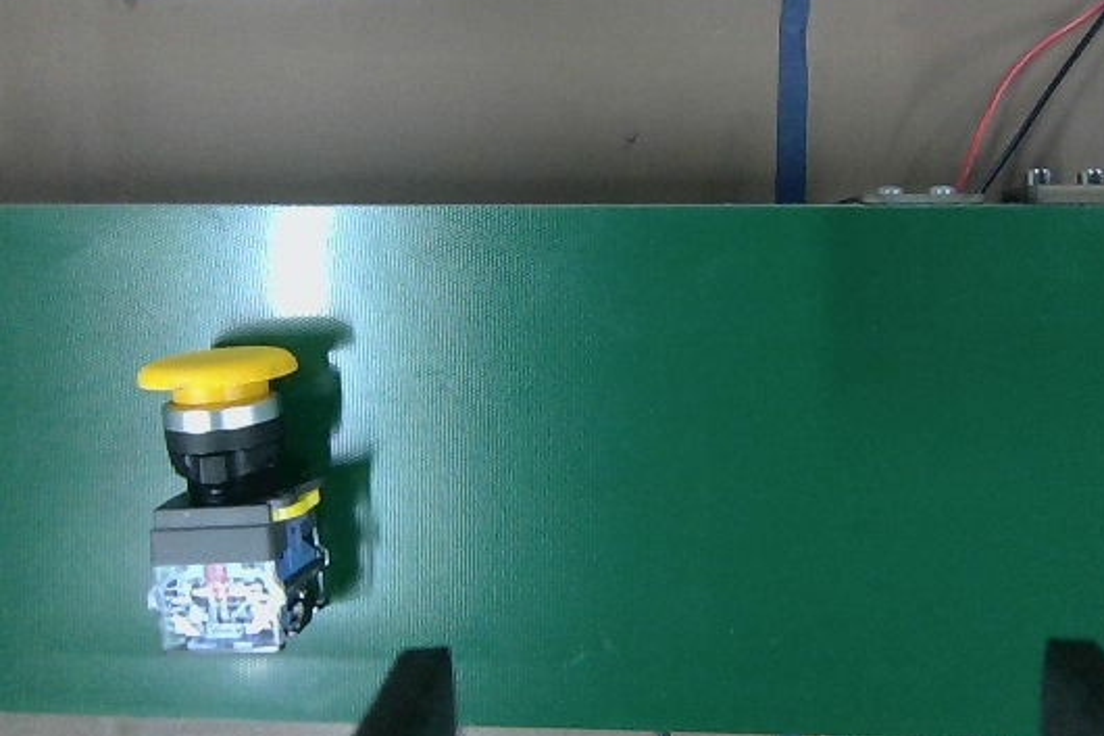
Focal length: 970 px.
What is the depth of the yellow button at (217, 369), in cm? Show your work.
Actual size ≈ 1.5 cm
Endpoints: (216, 350), (219, 404)
Apparent size = √((219 − 216)² + (404 − 350)²) = 54 px
Depth = focal length × actual size / apparent size = 970 × 1.5 / 54 = 26.9 cm
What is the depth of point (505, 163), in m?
0.338
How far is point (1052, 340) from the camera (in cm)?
26.5
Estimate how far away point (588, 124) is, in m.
0.335
